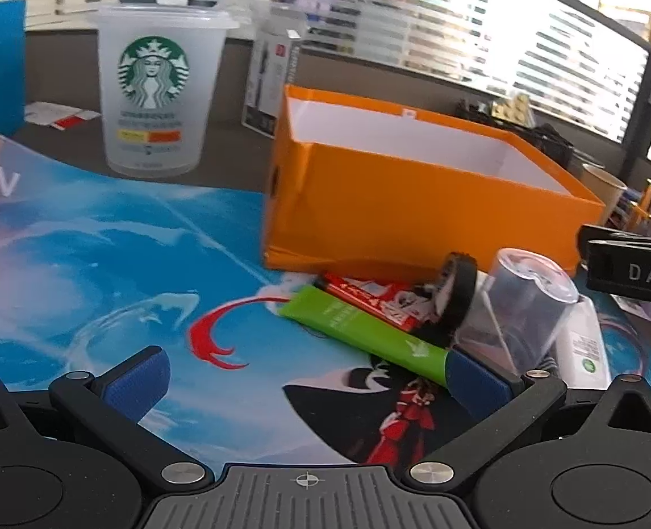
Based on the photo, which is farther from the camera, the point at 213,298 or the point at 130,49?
the point at 130,49

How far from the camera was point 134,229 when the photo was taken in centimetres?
32.9

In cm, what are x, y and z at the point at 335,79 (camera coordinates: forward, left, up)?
(60.2, -1.7, 28.0)

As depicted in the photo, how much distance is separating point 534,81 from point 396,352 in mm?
597

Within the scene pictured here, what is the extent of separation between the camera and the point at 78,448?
0.197 ft

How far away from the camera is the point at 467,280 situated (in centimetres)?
27.5

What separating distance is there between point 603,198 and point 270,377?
52.6cm

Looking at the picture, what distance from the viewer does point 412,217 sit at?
1.014ft

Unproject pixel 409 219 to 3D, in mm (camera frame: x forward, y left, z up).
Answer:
(310, -63, 33)

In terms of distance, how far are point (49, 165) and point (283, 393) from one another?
333 millimetres

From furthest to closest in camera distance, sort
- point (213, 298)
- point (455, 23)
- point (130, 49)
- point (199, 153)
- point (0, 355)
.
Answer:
point (455, 23), point (199, 153), point (130, 49), point (213, 298), point (0, 355)

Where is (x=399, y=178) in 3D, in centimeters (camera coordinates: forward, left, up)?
(29.1, -5.2, 6.0)

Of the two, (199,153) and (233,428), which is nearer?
(233,428)

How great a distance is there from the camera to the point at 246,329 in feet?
0.88

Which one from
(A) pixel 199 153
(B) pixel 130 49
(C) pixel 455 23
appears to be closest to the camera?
(B) pixel 130 49

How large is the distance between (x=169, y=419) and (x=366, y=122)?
0.38 metres

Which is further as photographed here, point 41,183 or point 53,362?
point 41,183

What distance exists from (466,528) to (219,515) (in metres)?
0.04

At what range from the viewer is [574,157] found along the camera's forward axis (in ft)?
2.02

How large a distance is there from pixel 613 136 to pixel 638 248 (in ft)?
2.45

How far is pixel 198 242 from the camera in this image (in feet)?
1.10

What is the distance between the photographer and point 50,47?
529mm

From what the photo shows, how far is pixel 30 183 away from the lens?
0.34m
